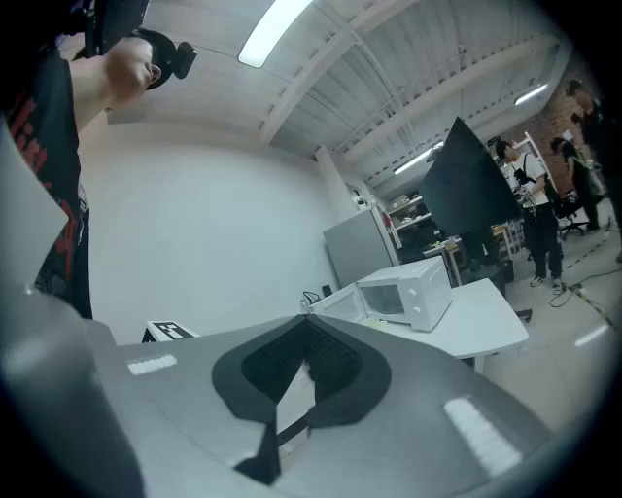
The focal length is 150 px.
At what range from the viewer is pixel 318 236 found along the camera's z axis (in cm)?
164.2

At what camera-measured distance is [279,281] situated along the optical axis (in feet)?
3.817

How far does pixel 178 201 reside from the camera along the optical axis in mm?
860

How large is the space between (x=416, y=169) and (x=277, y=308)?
14.752 ft

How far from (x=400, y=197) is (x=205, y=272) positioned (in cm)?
405.5

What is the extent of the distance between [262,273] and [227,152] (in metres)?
1.313

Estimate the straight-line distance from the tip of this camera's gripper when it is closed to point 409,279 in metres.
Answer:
0.638

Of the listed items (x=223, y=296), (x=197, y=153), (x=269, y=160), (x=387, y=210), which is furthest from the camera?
(x=387, y=210)

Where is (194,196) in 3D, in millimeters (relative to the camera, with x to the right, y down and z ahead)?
(-907, -372, 956)

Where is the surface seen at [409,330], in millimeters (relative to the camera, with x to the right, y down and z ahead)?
(487, 421, 581)

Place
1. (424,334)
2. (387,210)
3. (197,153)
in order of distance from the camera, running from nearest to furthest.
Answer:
(424,334) < (197,153) < (387,210)

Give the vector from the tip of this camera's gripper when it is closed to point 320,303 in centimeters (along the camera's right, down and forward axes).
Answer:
(5.9, 25.8, 62.9)

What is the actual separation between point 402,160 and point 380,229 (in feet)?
11.377

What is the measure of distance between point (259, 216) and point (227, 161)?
26.88 inches

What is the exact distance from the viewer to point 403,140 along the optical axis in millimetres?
2501

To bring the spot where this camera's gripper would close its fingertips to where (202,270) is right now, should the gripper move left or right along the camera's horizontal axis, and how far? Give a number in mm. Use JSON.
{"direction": "left", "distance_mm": 708}

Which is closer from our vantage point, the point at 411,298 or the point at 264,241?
the point at 411,298

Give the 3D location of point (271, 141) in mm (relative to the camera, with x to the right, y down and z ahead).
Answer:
(-546, -1454, 1804)

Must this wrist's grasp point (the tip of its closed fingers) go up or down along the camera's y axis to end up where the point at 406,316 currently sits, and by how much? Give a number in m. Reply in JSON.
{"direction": "down", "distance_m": 0.317}

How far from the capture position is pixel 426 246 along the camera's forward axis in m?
2.757

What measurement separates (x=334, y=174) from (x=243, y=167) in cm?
133.5

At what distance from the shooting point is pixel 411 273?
1.982 feet

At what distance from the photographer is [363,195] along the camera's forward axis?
2333mm

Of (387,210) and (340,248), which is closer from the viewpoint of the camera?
(340,248)

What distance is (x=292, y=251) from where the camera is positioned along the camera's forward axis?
1350 millimetres

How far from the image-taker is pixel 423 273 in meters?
0.542

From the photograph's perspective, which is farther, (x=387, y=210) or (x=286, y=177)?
(x=387, y=210)
